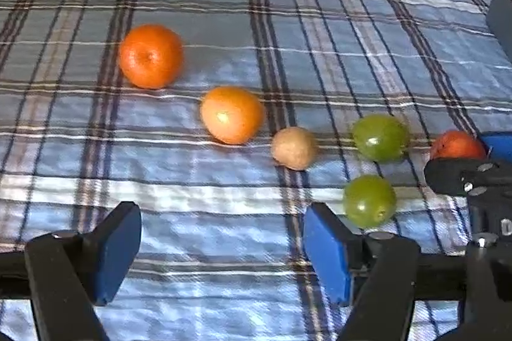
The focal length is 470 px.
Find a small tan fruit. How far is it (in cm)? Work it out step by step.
Pixel: (293, 146)
Edge pixels: (272, 138), (316, 156)
Apparent size = √((316 - 272)² + (156 - 138)²) = 48 px
Physical size ≈ 2.5 cm
Distance from the camera = focal length × physical size / apparent size = 470 × 2.5 / 48 = 24.5 cm
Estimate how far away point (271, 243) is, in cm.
21.8
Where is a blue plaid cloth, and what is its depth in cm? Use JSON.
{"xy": [5, 129], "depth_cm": 25.7}
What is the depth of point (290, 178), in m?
0.247
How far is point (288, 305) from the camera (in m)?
0.189
